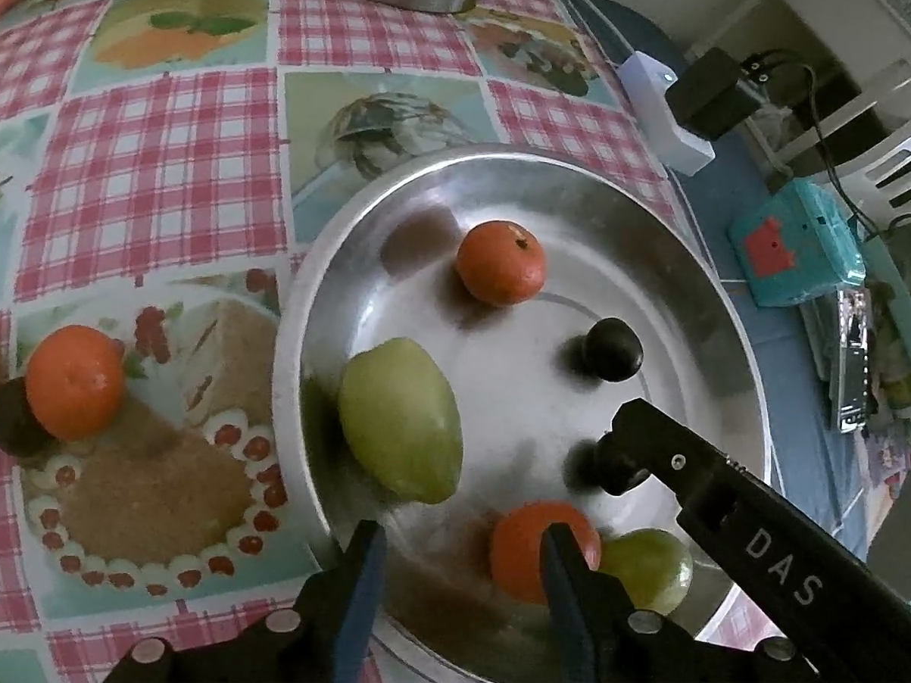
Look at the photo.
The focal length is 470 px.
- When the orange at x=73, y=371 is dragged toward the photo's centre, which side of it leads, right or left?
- Right
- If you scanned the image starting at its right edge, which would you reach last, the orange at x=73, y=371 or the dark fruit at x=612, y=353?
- The orange
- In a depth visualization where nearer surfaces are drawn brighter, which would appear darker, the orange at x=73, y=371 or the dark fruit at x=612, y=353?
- The dark fruit
